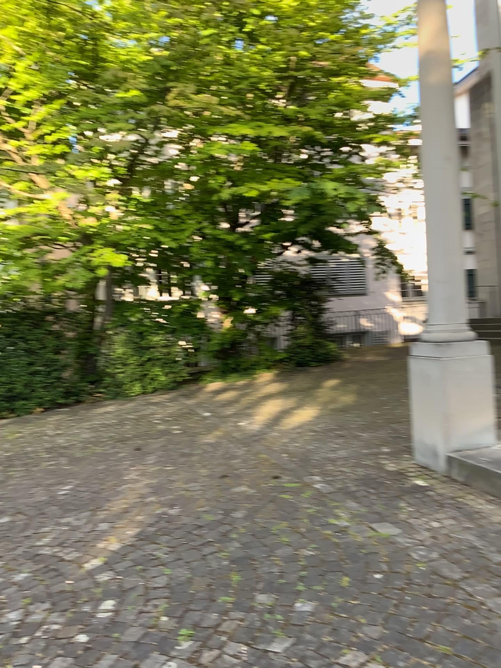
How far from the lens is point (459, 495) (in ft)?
11.2

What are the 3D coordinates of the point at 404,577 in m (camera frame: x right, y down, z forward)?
(0.69, 1.11, 2.46)

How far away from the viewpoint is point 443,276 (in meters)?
3.98

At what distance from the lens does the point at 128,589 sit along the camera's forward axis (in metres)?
2.61

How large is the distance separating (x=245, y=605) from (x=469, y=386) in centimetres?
236

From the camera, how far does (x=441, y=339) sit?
158 inches

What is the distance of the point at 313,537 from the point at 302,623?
784 millimetres

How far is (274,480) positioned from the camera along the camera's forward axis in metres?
4.03

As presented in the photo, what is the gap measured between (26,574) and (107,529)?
1.91 feet

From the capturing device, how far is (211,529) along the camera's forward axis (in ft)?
10.5

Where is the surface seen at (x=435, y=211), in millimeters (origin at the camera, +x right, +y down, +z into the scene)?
(1339, -828, 3986)

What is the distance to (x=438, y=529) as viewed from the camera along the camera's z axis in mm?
2934

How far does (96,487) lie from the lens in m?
4.39

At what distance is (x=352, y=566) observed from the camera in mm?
2609

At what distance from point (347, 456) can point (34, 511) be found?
2411 millimetres

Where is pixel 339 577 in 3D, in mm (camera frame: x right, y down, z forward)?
(408, 1136, 2521)
